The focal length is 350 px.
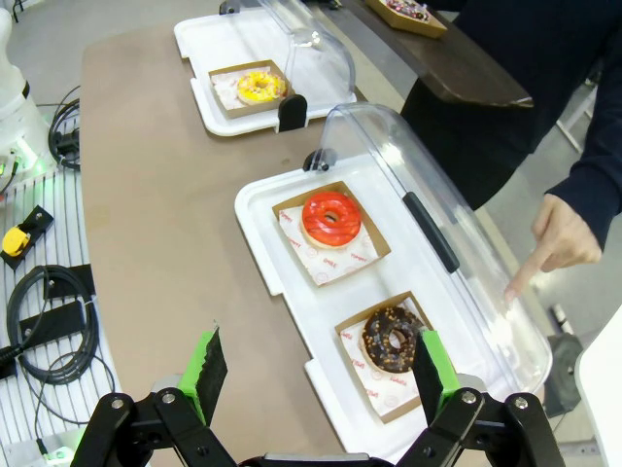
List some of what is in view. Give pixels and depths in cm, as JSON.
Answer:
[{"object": "red donut", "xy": [330, 219], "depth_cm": 52.1}, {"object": "chocolate donut", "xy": [394, 341], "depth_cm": 44.9}, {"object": "yellow donut", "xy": [255, 87], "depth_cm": 63.1}, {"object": "lid", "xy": [428, 195], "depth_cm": 37.8}]

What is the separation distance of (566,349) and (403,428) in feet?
3.639

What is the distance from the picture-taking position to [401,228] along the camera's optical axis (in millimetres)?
561

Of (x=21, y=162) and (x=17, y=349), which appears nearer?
(x=17, y=349)

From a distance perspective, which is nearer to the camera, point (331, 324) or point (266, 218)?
point (331, 324)

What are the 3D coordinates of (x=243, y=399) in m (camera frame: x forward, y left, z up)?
(0.416, 0.087, -0.203)

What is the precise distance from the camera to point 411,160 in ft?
1.331

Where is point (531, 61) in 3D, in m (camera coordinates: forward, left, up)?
(0.502, -0.407, 0.331)

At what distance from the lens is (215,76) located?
0.650m

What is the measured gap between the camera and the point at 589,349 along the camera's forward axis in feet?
1.768

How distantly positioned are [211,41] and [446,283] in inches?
29.12

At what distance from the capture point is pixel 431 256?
550mm

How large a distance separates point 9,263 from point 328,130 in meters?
0.689

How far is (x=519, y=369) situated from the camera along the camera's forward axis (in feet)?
1.014

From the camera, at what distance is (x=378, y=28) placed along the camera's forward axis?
1.781 feet

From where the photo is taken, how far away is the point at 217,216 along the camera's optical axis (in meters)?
0.530

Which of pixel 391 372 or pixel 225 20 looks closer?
pixel 391 372

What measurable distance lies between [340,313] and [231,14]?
79.0 cm
